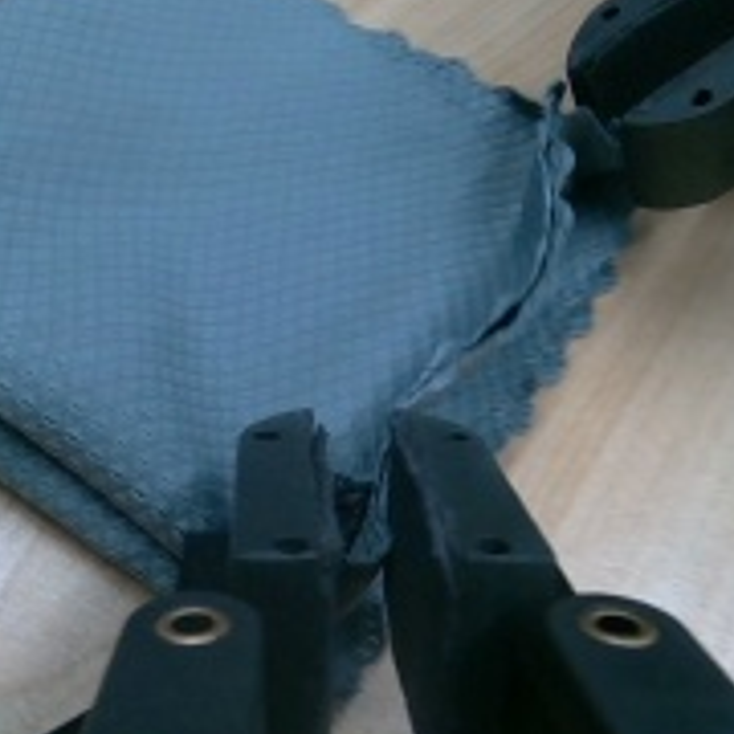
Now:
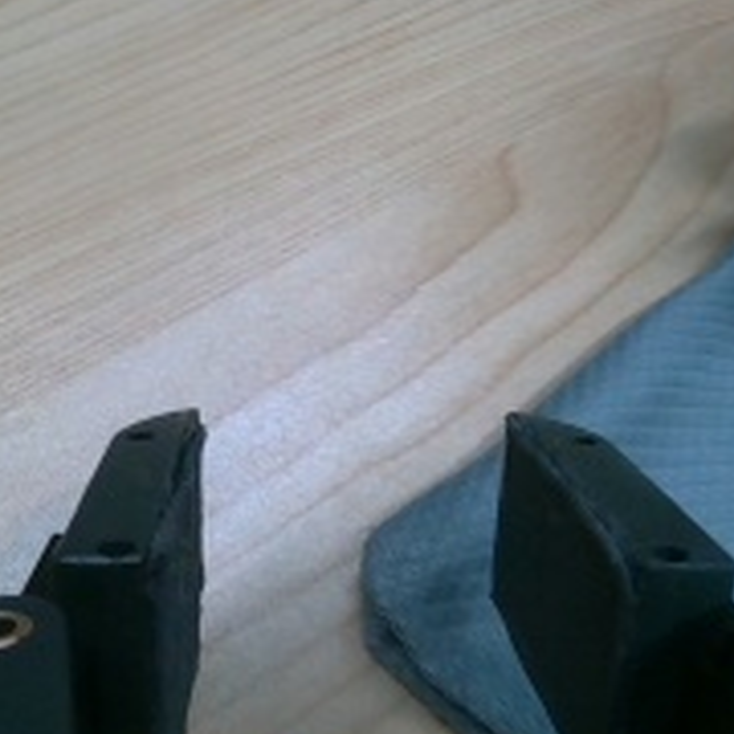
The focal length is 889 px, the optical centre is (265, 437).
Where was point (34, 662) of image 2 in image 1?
on the gripper
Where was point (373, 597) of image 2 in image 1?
out of view
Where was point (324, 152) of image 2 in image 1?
out of view
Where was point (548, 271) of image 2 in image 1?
out of view
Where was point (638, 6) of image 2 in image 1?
out of view
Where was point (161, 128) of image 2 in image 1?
out of view
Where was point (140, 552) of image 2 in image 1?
on the gripper
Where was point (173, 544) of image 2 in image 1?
on the gripper
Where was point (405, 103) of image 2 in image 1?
out of view
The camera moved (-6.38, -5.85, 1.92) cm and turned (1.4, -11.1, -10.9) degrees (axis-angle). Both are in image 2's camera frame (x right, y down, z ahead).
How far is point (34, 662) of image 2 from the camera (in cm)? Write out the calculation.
Same point in image 1: it moves with the camera, so can't triangulate
Depth ≈ 6.5 cm
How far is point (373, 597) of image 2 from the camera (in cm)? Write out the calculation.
Same point in image 1: out of view, so can't triangulate
Depth ≈ 12.2 cm
